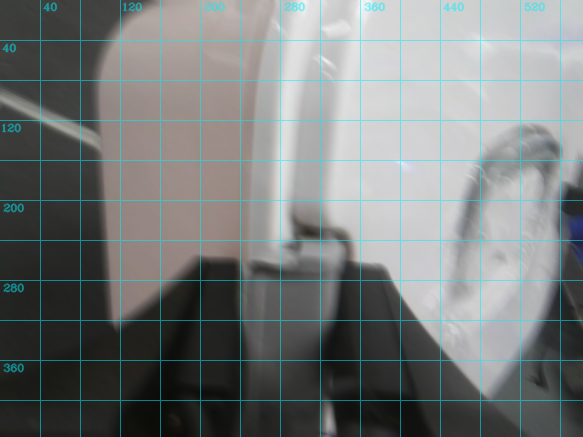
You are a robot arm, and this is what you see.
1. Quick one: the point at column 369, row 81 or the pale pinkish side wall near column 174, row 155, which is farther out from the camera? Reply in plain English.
The pale pinkish side wall near column 174, row 155 is further away.
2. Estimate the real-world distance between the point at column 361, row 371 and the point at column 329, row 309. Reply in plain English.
Just about 26mm.
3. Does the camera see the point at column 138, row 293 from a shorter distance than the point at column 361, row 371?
No.
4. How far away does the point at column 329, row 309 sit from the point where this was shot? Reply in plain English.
Maybe 103mm.
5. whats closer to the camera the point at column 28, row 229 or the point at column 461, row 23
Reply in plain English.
The point at column 461, row 23 is closer.
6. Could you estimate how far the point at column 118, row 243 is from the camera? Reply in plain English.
About 164mm from the camera.
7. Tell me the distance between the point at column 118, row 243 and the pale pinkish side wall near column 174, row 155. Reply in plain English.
Best guess: 51mm.
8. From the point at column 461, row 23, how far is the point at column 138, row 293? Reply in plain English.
Close to 141mm.
